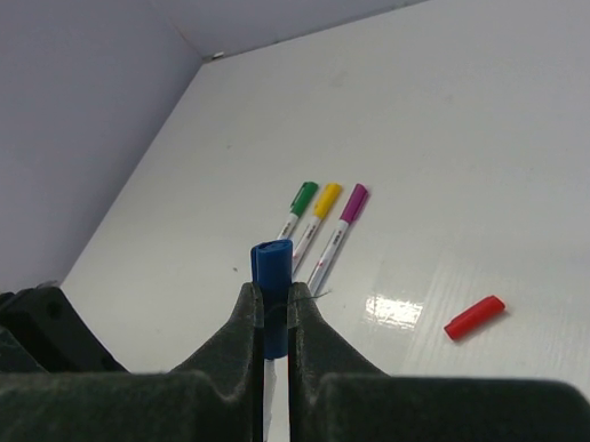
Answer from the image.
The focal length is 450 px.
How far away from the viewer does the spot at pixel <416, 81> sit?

About 19.2 inches

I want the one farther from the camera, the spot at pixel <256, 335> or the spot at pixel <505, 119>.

The spot at pixel <505, 119>

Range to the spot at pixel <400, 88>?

About 19.6 inches

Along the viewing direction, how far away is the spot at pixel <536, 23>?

About 17.2 inches

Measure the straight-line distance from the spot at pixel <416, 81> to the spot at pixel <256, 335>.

About 17.7 inches

